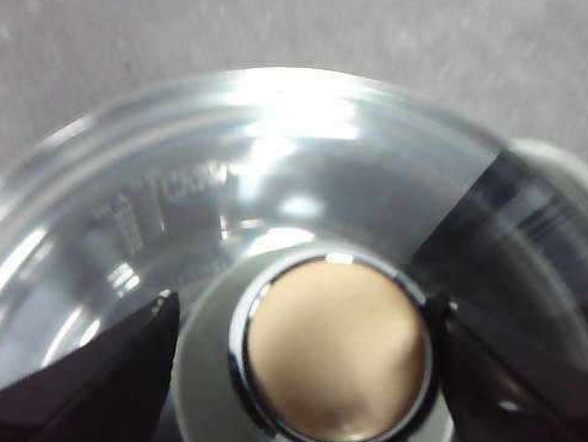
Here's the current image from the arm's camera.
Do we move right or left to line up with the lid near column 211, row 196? left
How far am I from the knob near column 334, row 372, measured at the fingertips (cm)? about 2.1 cm
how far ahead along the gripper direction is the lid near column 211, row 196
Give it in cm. about 9.6 cm
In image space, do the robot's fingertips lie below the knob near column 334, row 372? no
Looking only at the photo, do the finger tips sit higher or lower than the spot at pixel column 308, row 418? higher
